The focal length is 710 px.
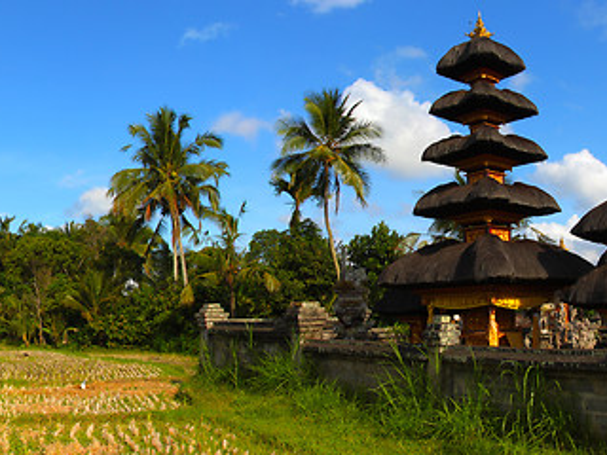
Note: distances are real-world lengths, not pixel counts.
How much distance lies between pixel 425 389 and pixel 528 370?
2.08m

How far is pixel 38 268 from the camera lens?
4254 cm

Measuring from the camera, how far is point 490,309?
608 inches

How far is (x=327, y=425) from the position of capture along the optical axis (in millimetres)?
11224

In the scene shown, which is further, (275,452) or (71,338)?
(71,338)

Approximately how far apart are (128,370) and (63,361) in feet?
16.4

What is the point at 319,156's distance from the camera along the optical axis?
92.7 feet

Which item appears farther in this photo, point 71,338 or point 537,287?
point 71,338

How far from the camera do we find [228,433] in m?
11.1

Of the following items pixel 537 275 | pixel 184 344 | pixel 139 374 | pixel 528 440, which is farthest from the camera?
pixel 184 344

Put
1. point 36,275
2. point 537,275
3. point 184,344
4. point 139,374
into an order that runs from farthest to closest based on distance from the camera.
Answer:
point 36,275 > point 184,344 > point 139,374 > point 537,275

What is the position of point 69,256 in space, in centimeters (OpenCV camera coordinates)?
(-1461, 183, 4351)

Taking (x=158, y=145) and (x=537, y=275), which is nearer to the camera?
(x=537, y=275)

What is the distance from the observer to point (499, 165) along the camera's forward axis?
1734 cm

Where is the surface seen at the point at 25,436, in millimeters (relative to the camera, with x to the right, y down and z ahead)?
(-4382, 3307, 10955)

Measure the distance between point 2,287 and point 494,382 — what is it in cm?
4327

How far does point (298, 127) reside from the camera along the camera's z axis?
28.6 meters

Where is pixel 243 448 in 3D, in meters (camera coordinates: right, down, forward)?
(-0.85, 3.11, 10.01)

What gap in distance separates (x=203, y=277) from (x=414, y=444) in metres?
21.6

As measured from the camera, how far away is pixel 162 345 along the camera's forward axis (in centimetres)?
3097

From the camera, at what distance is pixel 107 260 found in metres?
44.6

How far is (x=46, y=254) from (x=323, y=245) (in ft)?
61.1

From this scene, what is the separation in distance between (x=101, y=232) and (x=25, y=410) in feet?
118
